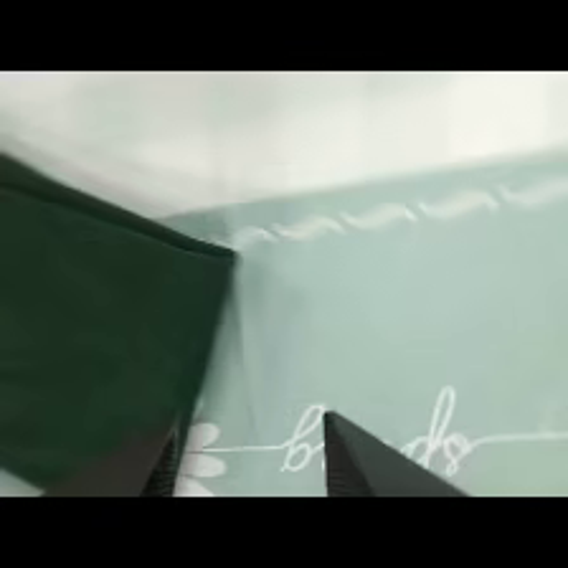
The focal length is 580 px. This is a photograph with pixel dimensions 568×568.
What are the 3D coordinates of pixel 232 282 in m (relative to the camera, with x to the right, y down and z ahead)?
(-0.008, -0.019, 0.322)

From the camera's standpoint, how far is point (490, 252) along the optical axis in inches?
10.75

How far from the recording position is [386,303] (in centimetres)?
29.3

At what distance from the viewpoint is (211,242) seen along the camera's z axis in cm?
32.3

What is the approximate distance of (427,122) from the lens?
0.908 ft

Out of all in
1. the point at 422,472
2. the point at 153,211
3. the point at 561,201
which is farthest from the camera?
the point at 153,211

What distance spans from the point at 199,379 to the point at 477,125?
19.6 cm

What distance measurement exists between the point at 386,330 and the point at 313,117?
0.376ft

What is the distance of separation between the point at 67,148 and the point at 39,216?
45 mm

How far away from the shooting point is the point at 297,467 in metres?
0.322

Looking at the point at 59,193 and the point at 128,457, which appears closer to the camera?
the point at 128,457

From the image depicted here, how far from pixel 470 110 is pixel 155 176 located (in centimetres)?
16.7

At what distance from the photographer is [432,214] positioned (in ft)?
0.920

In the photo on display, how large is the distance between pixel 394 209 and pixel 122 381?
0.617 ft

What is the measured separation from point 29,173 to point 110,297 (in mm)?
93

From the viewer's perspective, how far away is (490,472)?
0.936 feet

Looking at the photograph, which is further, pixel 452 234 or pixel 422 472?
pixel 452 234

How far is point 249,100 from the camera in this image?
306mm

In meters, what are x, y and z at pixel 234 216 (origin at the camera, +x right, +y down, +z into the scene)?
(-0.006, -0.054, 0.317)

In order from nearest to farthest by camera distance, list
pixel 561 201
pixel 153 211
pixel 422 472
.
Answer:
pixel 422 472 < pixel 561 201 < pixel 153 211

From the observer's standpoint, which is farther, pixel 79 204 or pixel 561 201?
pixel 79 204

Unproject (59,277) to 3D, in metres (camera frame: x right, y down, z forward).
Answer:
(-0.115, -0.024, 0.358)

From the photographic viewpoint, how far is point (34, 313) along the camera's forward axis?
365 millimetres
